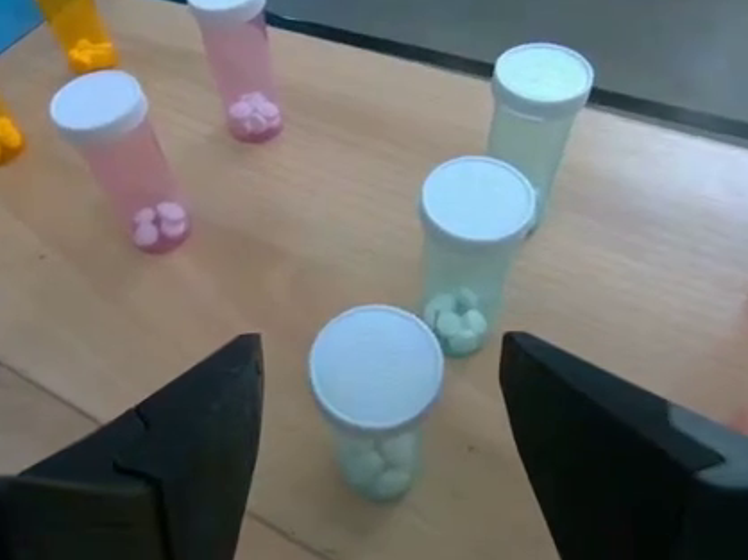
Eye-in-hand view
If this photo were printed and then turned round through a half circle, which side would the pink bottle located at column 101, row 120 be on, left or right? Answer: right
Which is horizontally closer to the image's right edge, the white cap located at column 374, row 353 or the pink bottle located at column 101, row 120? Answer: the white cap
